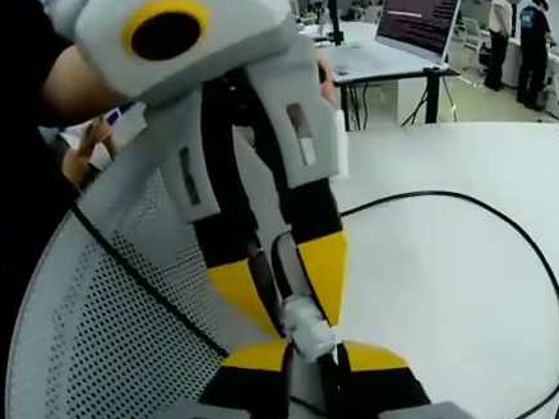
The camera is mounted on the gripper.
Prompt: the spot at pixel (428, 203) or the gland at pixel (305, 330) nearer to camera
Response: The gland at pixel (305, 330).

Prompt: I'd like the distance from the camera to the spot at pixel (484, 355). Round it.
Response: 0.19 m.

Prompt: which of the spot at pixel (296, 180) and the spot at pixel (458, 284) does the camera see from farther away
Response: The spot at pixel (458, 284).

Prompt: Compared with the spot at pixel (203, 95), is the spot at pixel (190, 55) farther from the camera?
Response: No.

Prompt: How far from the spot at pixel (296, 180) is the gland at pixel (305, 330)? Round it.
Response: 0.06 m.

Prompt: Need depth of the spot at pixel (435, 147) from the camera. Round it.
Response: 0.47 m.

